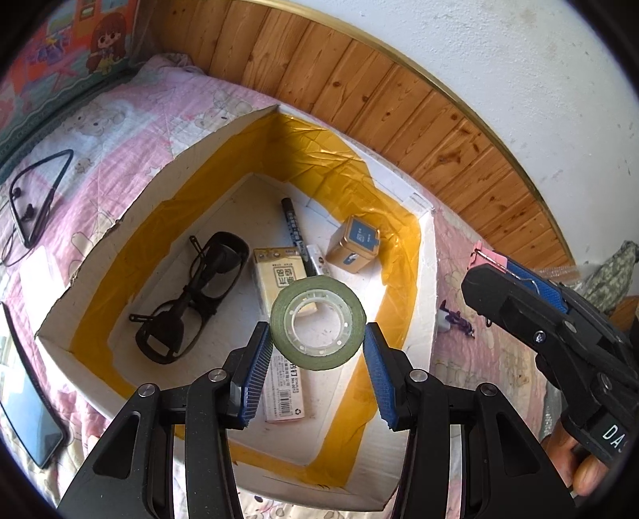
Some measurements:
- true distance the surface at (130, 377) to the surface at (445, 452): 23 cm
- which farther the surface at (369, 94) vs the surface at (445, 452): The surface at (369, 94)
- distant one of the surface at (512, 385), the surface at (391, 286): The surface at (512, 385)
- depth reading for the surface at (471, 197): 52 cm
- farther of the surface at (202, 71) and the surface at (130, 377): The surface at (202, 71)
- d(the surface at (391, 286), the surface at (512, 385)): 46 cm
